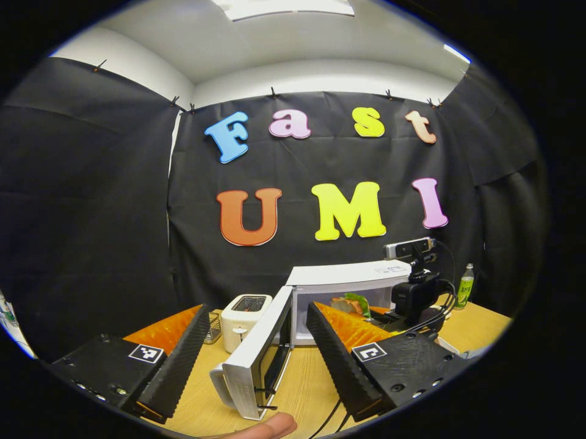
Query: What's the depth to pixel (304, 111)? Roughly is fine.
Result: Looking through the camera, pixel (304, 111) is about 956 mm away.
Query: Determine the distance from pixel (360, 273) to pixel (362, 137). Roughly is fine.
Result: The distance separating pixel (360, 273) and pixel (362, 137) is roughly 805 mm.
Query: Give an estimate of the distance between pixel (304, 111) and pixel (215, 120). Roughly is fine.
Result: Straight-line distance, pixel (304, 111) to pixel (215, 120): 513 mm.
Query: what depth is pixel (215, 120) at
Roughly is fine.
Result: Seen from the camera, pixel (215, 120) lies at a depth of 931 mm.
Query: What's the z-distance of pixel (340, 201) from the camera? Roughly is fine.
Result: Pixel (340, 201) lies at roughly 883 mm from the camera.
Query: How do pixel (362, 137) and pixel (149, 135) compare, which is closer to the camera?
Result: Checking pixel (362, 137) against pixel (149, 135), the one with less depth is pixel (149, 135).
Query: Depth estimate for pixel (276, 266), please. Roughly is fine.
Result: The distance between the lens and pixel (276, 266) is 828 mm.
